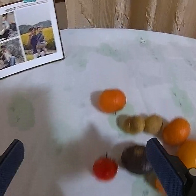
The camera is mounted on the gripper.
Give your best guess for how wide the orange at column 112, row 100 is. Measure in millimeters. Somewhere near 38 mm.
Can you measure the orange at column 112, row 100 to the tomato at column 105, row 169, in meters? Best guess: 0.093 m.
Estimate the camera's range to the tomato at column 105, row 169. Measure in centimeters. About 14.5 cm.
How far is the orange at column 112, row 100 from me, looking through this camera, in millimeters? Depth: 204 mm.
